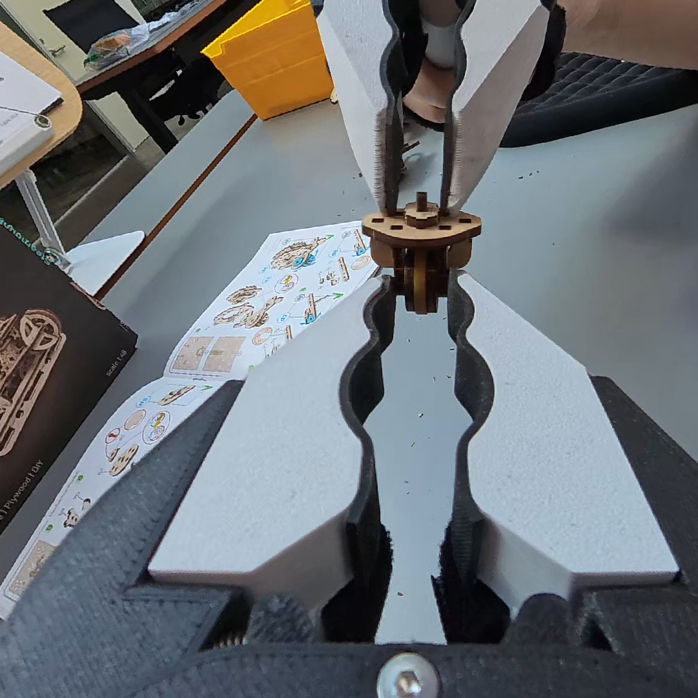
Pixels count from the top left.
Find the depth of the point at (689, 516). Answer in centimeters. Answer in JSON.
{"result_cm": 6.5}

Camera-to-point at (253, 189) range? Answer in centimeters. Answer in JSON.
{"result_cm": 55.6}

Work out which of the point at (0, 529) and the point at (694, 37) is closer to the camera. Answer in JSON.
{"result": "point at (694, 37)"}

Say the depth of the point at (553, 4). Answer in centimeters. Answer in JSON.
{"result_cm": 13.4}

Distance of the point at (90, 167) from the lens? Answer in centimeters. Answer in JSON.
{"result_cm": 493.9}

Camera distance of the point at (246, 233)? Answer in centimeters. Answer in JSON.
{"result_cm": 48.9}

